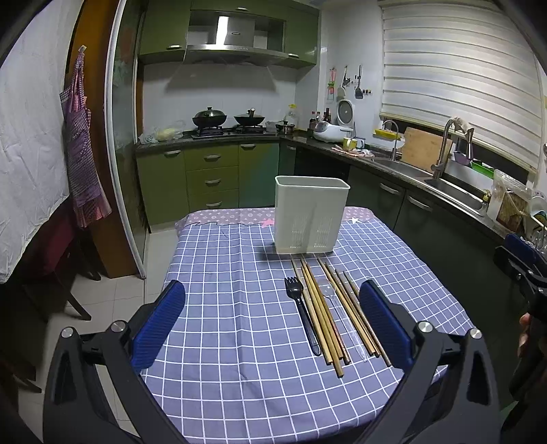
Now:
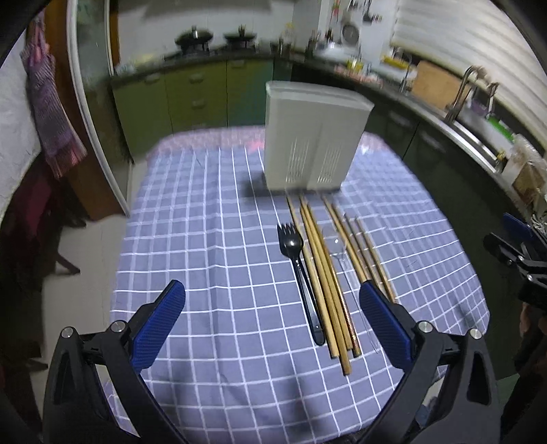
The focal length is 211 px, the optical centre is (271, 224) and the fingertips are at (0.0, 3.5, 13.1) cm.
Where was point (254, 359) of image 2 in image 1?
[268, 364]
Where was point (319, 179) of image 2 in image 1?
[315, 245]
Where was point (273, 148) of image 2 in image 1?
[281, 223]
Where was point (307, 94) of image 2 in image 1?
[305, 181]
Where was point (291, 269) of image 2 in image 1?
[295, 306]
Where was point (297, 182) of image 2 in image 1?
[299, 248]
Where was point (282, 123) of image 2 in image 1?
[287, 205]
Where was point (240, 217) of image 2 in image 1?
[257, 273]
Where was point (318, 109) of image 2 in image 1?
[310, 194]
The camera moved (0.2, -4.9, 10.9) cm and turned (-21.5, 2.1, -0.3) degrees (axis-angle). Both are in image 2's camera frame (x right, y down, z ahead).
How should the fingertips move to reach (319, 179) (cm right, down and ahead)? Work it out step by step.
Match in image 1: (315, 245)
Lens distortion: too large to triangulate
Depth ≈ 33.0 cm
Right of the camera ≈ 7.8 cm
Down from the camera ≈ -7.3 cm
Offset = (right, down, depth) - fingertips = (7.8, -7.3, 33.0) - (0.0, 3.5, 13.1) = (7.8, -10.8, 19.9) cm
Between the fingers? no
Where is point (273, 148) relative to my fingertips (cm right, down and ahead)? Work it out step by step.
Match in image 1: (281, 223)
Lens distortion: small
Corrected for the turn = (281, 223) rotated by (21.5, -2.1, 0.3) degrees = (274, 140)
Disparity in y = 140 - 148 = -8 px, too small to triangulate
Depth ≈ 27.4 cm
Right of the camera ≈ 0.3 cm
Down from the camera ≈ -10.4 cm
Offset = (right, down, depth) - fingertips = (0.3, -10.4, 27.4) - (0.0, 3.5, 13.1) = (0.3, -13.9, 14.3) cm
Between the fingers? no
